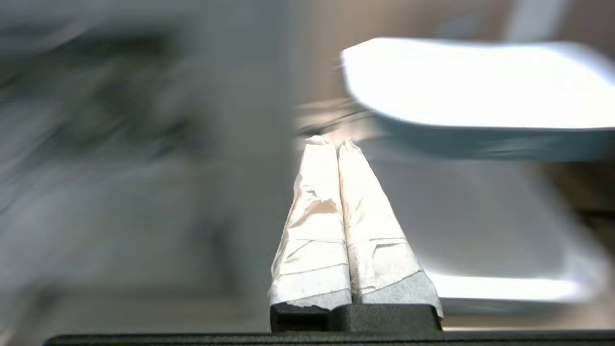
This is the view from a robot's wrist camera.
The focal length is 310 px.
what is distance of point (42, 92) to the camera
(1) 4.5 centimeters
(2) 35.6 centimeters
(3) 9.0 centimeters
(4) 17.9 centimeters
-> (2)
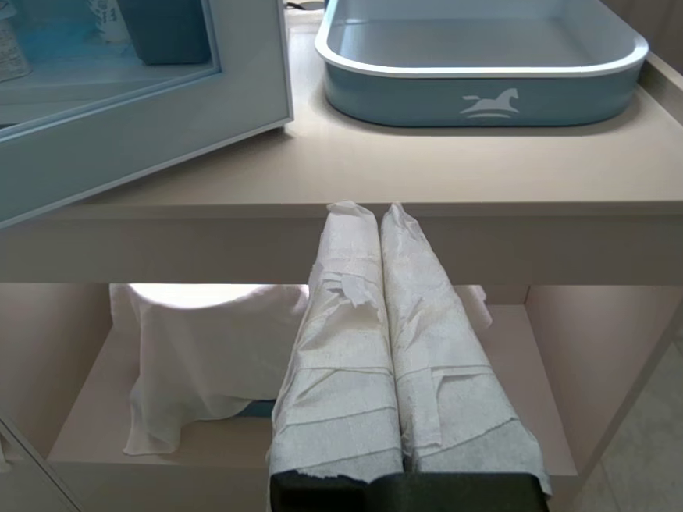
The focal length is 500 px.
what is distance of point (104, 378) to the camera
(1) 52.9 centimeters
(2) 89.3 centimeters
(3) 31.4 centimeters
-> (2)
